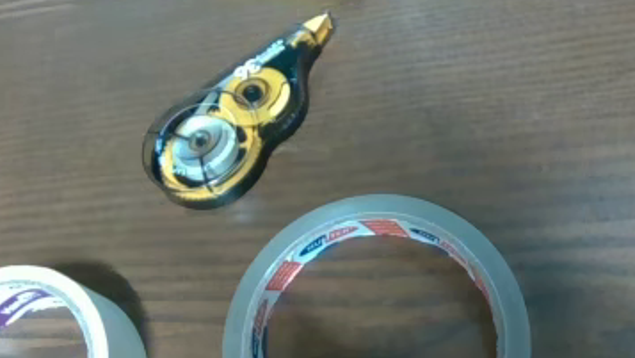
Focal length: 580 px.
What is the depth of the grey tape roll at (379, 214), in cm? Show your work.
Actual span ≈ 9.3 cm
Edge pixels: (223, 349), (529, 349)
Apparent span = 529 - 223 = 306 px
Depth = focal length * actual span / apparent span = 580 * 9.3 / 306 = 17.6 cm
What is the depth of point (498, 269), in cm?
17.3
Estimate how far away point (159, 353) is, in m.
0.201
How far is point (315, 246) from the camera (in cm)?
20.0
